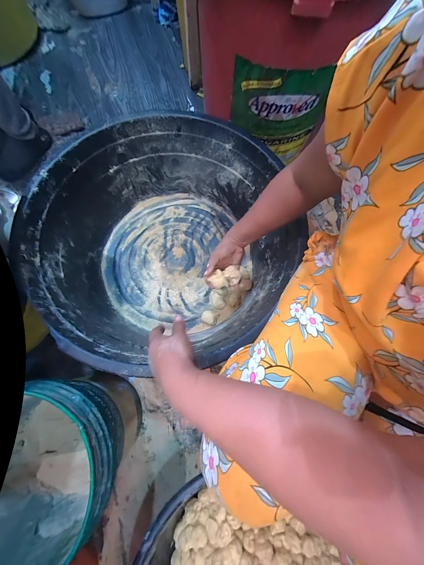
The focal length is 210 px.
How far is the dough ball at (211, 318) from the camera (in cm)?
68.5
